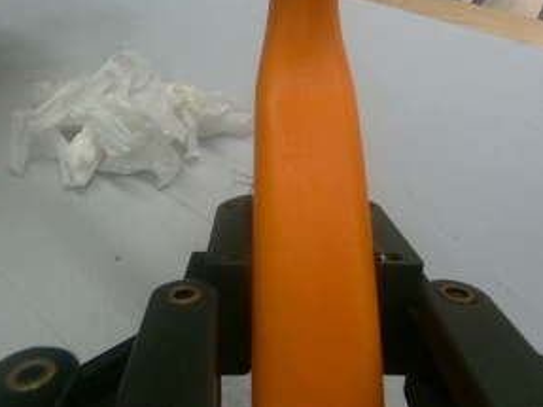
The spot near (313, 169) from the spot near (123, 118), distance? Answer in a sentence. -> I get 19.3 centimeters.
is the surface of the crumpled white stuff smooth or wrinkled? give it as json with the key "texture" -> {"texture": "wrinkled"}
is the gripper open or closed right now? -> closed around an object
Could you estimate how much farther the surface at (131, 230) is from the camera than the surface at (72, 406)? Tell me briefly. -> Something like 17.0 centimeters.
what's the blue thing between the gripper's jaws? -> the thing between the jaws is actually orange, and it looks like a long handle.
